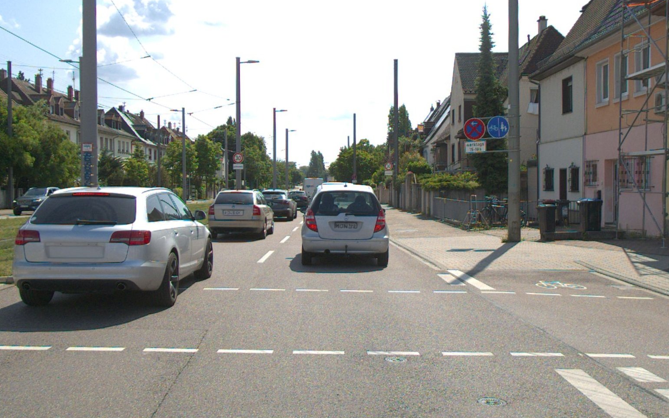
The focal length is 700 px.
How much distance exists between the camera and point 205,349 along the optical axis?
681cm

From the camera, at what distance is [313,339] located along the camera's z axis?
725cm

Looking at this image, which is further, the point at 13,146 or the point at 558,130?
the point at 13,146

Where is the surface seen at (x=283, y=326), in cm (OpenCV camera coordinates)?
(-57, 125, 791)

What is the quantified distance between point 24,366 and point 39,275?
1590mm

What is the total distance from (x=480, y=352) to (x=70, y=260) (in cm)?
448

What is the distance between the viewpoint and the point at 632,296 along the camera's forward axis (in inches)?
420

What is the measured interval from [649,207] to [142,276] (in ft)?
56.1

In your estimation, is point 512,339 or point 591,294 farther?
point 591,294

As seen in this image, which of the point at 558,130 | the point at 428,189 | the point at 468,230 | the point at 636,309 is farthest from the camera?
the point at 428,189

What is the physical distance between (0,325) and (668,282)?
10170mm

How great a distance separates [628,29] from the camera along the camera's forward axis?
69.8 feet

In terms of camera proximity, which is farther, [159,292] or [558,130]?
[558,130]

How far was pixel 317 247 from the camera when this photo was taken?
521 inches

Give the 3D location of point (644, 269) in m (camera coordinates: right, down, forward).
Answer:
(5.95, 1.10, 13.39)

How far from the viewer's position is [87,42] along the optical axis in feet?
53.1

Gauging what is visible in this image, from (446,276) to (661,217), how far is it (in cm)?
1042

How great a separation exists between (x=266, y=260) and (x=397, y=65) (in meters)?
41.1

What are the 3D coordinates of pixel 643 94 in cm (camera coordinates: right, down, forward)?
(936, -329, 2102)

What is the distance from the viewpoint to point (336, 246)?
13226 mm

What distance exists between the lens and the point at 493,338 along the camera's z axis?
7360mm

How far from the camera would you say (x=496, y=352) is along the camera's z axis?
22.1ft

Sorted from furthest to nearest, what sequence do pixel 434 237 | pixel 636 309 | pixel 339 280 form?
pixel 434 237
pixel 339 280
pixel 636 309
